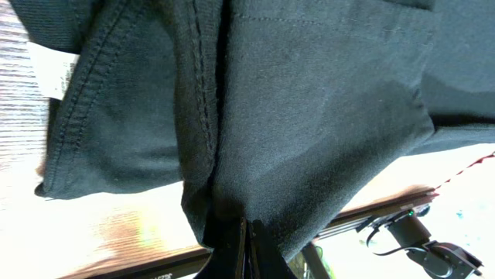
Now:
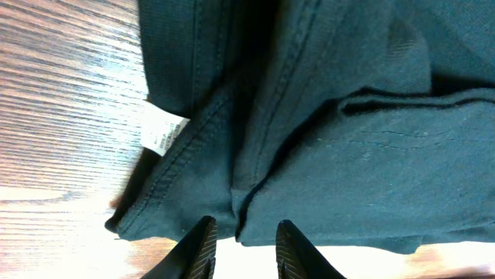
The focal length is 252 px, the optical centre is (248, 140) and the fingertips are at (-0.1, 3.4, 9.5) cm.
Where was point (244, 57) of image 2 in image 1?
out of view
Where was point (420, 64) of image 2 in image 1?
out of view
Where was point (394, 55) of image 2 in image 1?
out of view
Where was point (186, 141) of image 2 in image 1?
[82, 77]
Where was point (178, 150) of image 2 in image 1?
[76, 88]
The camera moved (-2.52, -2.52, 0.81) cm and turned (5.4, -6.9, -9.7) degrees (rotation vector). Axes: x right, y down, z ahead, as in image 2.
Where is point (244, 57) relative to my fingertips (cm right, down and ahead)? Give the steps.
Same point in image 1: out of view, so can't triangulate
Depth by eye ~ 9.1 cm
Right of the camera = (x - centre x) * depth / focal length = (244 - 248) * 9.1 / 252 = -0.1 cm
Down from the camera = (y - centre y) * depth / focal length = (57 - 140) * 9.1 / 252 = -3.0 cm
From the fingertips = (right, down, depth) - fingertips = (-0.1, -3.0, 9.1) - (-0.1, 3.4, 9.5) = (0.0, -6.4, -0.4) cm
Between the fingers? no
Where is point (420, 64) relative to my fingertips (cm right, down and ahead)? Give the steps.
Same point in image 1: out of view, so can't triangulate
Depth by eye ~ 9.9 cm
Right of the camera = (x - centre x) * depth / focal length = (420 - 248) * 9.9 / 252 = 6.8 cm
Down from the camera = (y - centre y) * depth / focal length = (64 - 140) * 9.9 / 252 = -3.0 cm
From the fingertips = (right, down, depth) - fingertips = (6.8, -3.0, 9.9) - (-0.1, 3.4, 9.5) = (6.9, -6.4, 0.4) cm
Between the fingers? no
